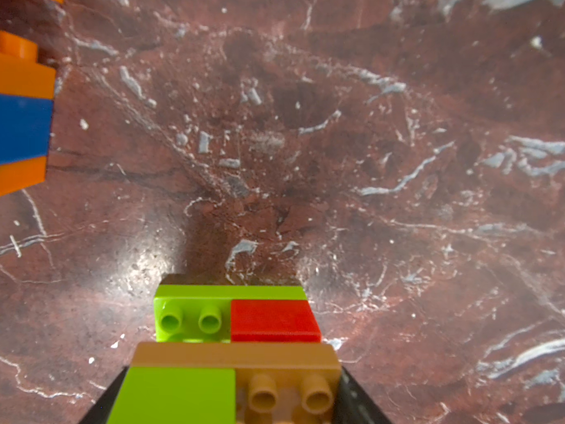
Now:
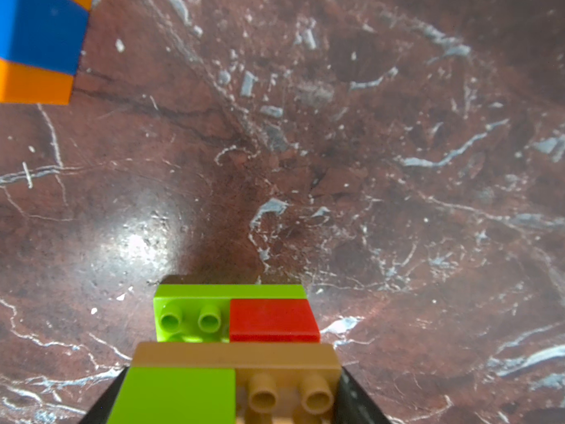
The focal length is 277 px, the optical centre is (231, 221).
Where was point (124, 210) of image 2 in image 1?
[106, 266]
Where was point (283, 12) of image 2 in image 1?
[227, 76]
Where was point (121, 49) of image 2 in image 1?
[86, 127]
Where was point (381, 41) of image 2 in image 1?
[321, 89]
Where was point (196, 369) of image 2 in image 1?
moved
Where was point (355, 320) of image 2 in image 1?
[340, 341]
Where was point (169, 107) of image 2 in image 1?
[135, 171]
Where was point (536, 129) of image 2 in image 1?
[482, 147]
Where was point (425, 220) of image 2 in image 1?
[391, 241]
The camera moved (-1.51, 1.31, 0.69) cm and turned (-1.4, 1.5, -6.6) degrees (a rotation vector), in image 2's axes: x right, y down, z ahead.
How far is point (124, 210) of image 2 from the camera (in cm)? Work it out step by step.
In image 1: (106, 266)
Lens distortion: small
Corrected for the turn = (106, 266) rotated by (1.4, -1.5, 6.6) degrees = (94, 244)
Disparity in y = 244 - 210 = 34 px
Pixels from centre = 244 - 221 = 23 px
Depth = (focal length * move down - pixels from centre * move ahead) / disparity = (277 * 1.31 - 23 * 0.69) / 34 = (362.87 - 15.87) / 34 = 347 / 34 = 10.2 cm
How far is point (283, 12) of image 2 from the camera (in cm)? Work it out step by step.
In image 1: (227, 76)
Lens distortion: small, but non-square pixels can throw off triangulation
Depth by eye ~ 8.9 cm
